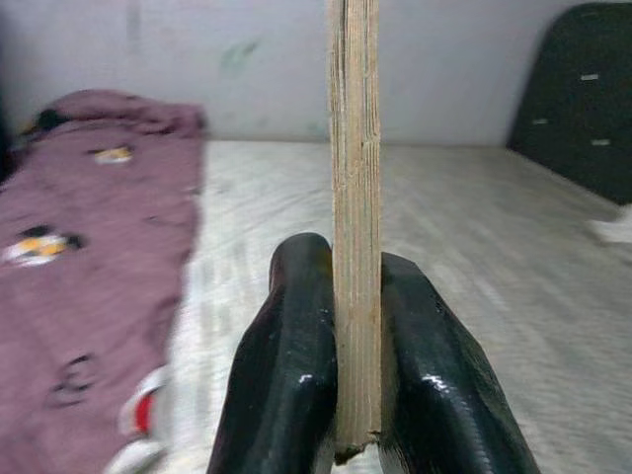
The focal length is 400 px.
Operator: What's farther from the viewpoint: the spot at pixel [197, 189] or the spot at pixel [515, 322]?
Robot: That's the spot at pixel [197, 189].
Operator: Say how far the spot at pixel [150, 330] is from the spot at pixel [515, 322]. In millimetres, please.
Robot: They're about 613 millimetres apart.
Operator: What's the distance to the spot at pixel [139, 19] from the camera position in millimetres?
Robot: Estimated at 1203 millimetres.
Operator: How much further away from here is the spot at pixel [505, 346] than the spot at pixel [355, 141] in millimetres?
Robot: by 587 millimetres
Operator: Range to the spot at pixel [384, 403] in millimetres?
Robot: 65 millimetres, roughly.
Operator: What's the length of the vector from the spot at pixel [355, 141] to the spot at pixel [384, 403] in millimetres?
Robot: The distance is about 45 millimetres.
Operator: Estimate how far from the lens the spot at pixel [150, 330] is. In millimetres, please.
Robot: Maybe 568 millimetres.
